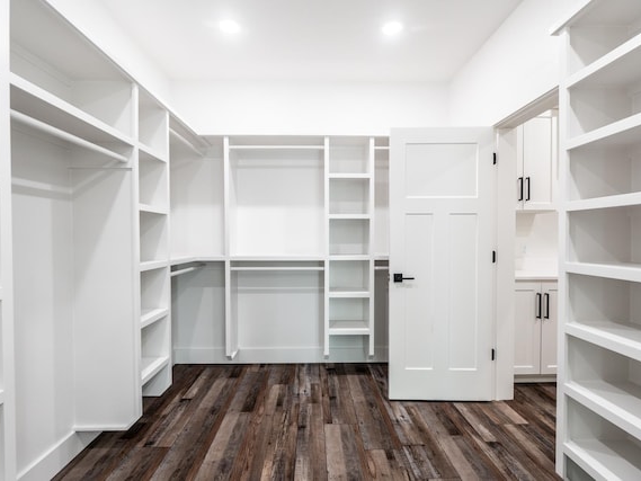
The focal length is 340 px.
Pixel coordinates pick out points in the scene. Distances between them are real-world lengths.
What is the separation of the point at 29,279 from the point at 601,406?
8.94ft

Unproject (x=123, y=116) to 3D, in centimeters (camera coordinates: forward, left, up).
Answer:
(199, 116, 73)

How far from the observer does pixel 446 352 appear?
8.44 feet

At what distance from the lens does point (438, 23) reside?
2411mm

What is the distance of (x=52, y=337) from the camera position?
1.84 metres

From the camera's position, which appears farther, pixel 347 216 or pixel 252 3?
pixel 347 216

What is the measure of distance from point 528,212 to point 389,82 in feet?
5.84

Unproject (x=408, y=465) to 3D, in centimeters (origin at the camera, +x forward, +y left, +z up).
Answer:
(183, -47, -122)

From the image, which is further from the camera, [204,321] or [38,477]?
[204,321]

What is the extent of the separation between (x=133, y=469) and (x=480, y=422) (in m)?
2.12

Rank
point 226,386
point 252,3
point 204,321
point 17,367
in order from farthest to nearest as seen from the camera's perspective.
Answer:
1. point 204,321
2. point 226,386
3. point 252,3
4. point 17,367

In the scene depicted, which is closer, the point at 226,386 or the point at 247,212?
the point at 226,386

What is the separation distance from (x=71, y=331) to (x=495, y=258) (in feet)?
9.29

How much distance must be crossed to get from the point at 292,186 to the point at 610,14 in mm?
2476

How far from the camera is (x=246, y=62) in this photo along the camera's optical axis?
293 centimetres

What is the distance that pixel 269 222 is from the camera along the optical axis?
11.1ft

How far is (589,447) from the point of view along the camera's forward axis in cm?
162

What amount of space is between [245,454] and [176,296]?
1859 millimetres

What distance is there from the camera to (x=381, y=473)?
1771 millimetres

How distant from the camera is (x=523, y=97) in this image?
7.21 feet

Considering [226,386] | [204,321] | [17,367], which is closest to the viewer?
[17,367]

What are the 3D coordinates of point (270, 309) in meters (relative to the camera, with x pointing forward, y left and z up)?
(3.39, 0.50, -0.69)

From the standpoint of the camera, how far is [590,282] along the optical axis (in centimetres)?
168
